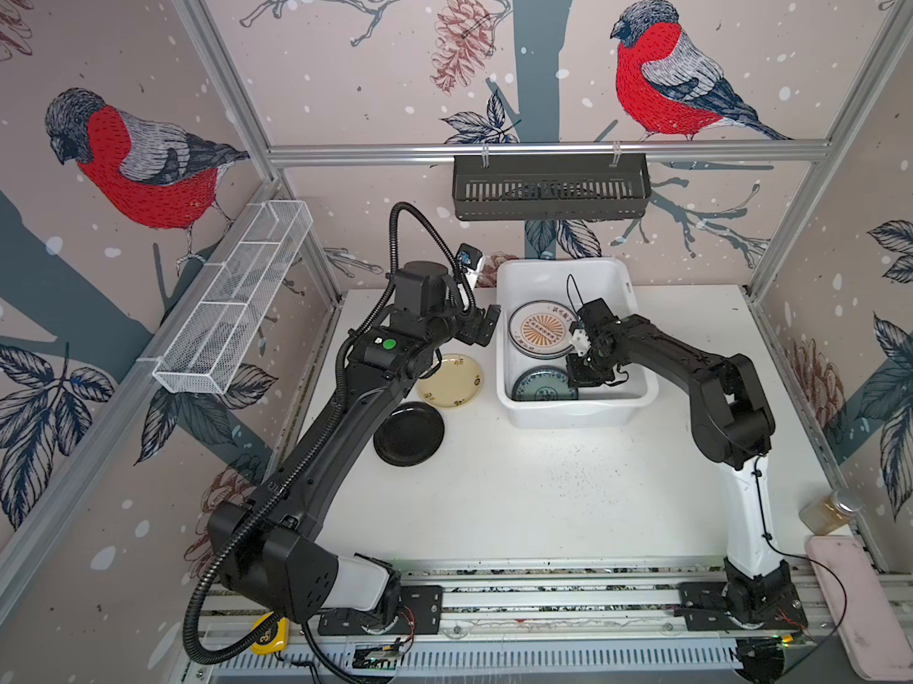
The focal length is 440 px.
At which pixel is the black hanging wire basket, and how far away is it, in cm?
(510, 187), 108.1 cm
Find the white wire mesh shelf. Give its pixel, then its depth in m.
(197, 360), 0.706 m
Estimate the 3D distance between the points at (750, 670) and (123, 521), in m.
0.97
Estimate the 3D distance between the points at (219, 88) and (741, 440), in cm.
106.9
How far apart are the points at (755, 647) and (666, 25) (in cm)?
107.5
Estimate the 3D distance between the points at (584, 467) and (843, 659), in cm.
49.8
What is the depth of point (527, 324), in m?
1.13
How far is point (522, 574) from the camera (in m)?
0.81
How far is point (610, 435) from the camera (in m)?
0.96
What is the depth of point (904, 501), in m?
0.79
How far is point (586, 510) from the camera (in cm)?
85.5
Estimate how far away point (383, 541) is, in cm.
83.9
